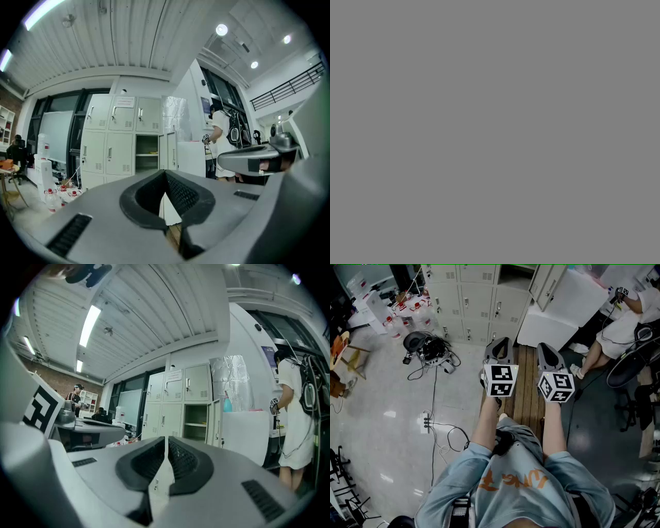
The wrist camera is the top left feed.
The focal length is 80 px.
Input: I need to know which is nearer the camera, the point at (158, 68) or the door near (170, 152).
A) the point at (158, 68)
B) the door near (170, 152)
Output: B
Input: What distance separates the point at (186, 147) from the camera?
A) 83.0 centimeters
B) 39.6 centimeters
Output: A
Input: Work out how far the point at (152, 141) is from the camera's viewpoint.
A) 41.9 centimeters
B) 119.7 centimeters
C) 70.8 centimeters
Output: B
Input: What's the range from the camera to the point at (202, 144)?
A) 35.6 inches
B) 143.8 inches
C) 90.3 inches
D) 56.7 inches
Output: A
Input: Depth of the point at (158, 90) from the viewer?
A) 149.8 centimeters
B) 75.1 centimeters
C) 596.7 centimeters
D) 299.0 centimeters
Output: A
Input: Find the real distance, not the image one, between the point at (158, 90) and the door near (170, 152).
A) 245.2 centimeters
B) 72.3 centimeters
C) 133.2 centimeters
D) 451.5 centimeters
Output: C
